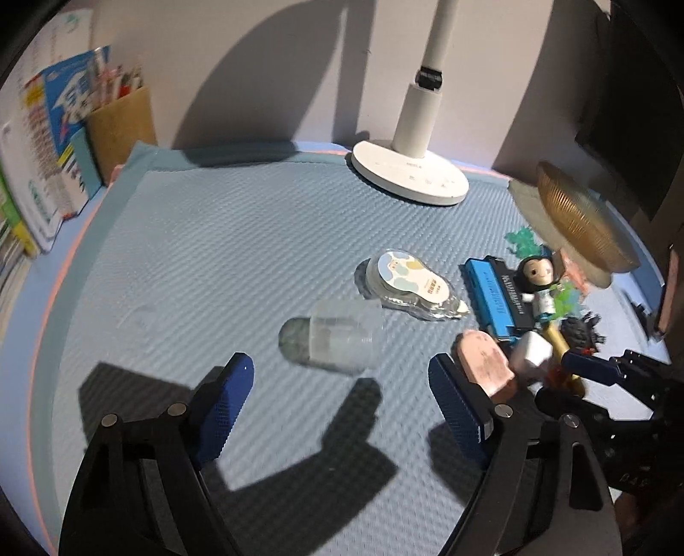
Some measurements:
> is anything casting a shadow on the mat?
yes, there are dark shadows on it
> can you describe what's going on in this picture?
a gripper with two dark fingers is reaching over a desk covered with a textured blue-grey mat. a clear cup-like piece lies between the fingers, with a pile of small odds and ends off to the right. there are books and a brown holder at the back left, and a white stand at the back.
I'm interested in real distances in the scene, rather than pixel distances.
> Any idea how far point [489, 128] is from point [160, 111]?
54.0 cm
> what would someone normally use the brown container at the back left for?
it's for keeping pens and pencils together.
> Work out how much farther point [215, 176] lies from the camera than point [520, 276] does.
4.2 cm
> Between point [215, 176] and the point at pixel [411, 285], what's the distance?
22.8 cm
